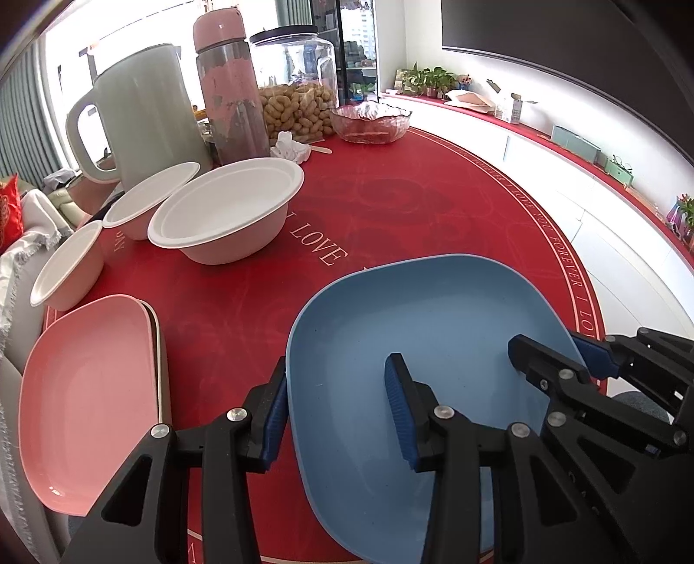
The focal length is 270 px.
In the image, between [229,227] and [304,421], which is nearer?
[304,421]

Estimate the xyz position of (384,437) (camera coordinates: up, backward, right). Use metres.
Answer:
(-0.062, -0.105, 0.019)

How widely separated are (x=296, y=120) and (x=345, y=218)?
0.25 metres

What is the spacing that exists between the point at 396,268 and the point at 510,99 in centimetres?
160.5

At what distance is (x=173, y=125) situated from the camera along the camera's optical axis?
0.26m

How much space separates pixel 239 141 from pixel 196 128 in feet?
0.42

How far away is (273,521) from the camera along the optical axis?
3.29 inches

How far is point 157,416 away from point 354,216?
0.651 ft

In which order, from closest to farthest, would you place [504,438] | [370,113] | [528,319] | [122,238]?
1. [504,438]
2. [528,319]
3. [122,238]
4. [370,113]

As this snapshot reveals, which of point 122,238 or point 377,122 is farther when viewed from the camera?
point 377,122

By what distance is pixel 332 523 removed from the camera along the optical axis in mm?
72

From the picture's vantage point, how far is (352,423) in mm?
109

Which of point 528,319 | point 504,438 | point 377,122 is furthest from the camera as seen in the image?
point 377,122

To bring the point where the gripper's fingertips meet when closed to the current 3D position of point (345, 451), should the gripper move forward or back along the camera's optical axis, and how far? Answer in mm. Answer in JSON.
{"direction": "back", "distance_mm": 30}

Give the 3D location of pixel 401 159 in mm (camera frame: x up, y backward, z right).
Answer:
(173, -300, 76)

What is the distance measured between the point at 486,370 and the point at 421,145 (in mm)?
348

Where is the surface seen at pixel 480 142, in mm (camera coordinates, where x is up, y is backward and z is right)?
(893, -1205, 810)

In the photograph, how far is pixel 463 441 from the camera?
6.1 centimetres

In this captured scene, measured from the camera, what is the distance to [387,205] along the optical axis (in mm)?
227

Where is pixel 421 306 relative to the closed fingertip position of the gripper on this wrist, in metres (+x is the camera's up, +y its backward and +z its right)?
(0.030, -0.013, 0.045)

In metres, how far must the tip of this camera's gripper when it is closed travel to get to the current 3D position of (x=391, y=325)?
0.03

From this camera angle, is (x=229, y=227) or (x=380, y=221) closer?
(x=229, y=227)

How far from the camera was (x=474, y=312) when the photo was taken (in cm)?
13.9

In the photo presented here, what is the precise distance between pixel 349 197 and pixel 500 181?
0.639ft

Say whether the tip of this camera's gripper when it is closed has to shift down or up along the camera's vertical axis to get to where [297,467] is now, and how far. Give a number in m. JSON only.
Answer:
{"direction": "down", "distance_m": 0.042}

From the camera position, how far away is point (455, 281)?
0.14 m

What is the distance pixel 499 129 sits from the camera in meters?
1.05
